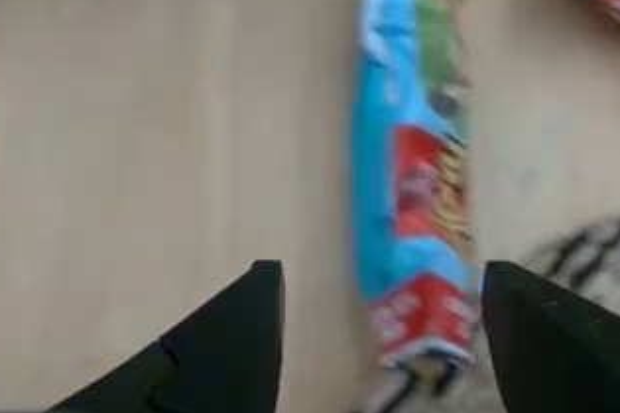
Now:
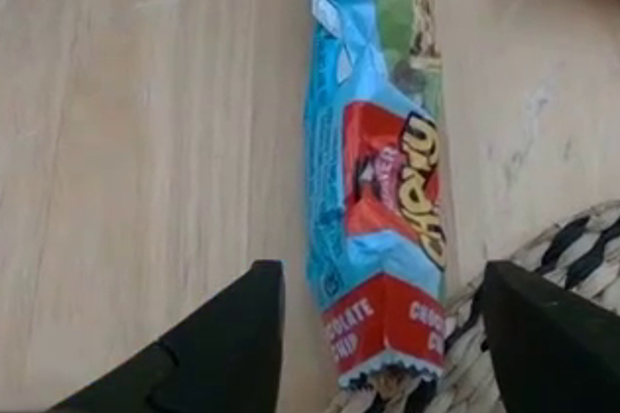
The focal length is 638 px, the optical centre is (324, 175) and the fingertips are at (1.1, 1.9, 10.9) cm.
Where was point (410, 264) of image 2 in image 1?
[447, 265]
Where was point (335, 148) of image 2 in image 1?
[383, 163]
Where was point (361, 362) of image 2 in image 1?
[404, 346]
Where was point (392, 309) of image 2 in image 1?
[433, 302]
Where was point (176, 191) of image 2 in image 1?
[236, 192]
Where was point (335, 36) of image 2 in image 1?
[383, 64]
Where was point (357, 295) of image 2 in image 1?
[403, 289]
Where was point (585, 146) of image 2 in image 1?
[588, 169]
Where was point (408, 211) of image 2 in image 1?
[443, 220]
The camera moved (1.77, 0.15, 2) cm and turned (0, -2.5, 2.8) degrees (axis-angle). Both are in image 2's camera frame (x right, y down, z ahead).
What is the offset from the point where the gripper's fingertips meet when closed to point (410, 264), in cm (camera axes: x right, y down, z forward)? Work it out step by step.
Same point in image 1: (447, 265)
Lens distortion: small
Corrected for the turn = (447, 265) rotated by (0, 2.5, -2.8) degrees = (480, 259)
Parallax in x = 480 − 410 = 70 px
Pixels from centre = 480 − 324 = 156 px
Depth = (focal length × move right − pixels from centre × move ahead) ÷ parallax = (638 × 1.77 − 156 × 2) ÷ 70 = (1129.26 − 312) ÷ 70 = 817.26 ÷ 70 = 11.7 cm
Right of the camera = (x − centre x) × depth ÷ focal length = (410 − 324) × 11.7 ÷ 638 = 1.6 cm
Down from the camera = (y − centre y) × depth ÷ focal length = (264 − 175) × 11.7 ÷ 638 = 1.6 cm
Offset = (right, down, depth) − fingertips = (1.6, 1.6, 11.7) − (1.1, 1.9, 10.9) = (0.5, -0.3, 0.8) cm
Is that point where the fingertips would close? maybe
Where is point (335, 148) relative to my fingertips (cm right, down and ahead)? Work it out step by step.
Same point in image 1: (383, 163)
Lens distortion: small
Corrected for the turn = (383, 163) rotated by (0, 2.5, -2.8) degrees = (411, 159)
Parallax in x = 411 − 335 = 76 px
Pixels from centre = 411 − 324 = 87 px
Depth = (focal length × move right − pixels from centre × move ahead) ÷ parallax = (638 × 1.77 − 87 × 2) ÷ 76 = (1129.26 − 174) ÷ 76 = 955.26 ÷ 76 = 12.6 cm
Right of the camera = (x − centre x) × depth ÷ focal length = (335 − 324) × 12.6 ÷ 638 = 0.2 cm
Down from the camera = (y − centre y) × depth ÷ focal length = (148 − 175) × 12.6 ÷ 638 = -0.5 cm
Offset = (right, down, depth) − fingertips = (0.2, -0.5, 12.6) − (1.1, 1.9, 10.9) = (-0.9, -2.4, 1.7) cm
Is that point where the fingertips would close? no
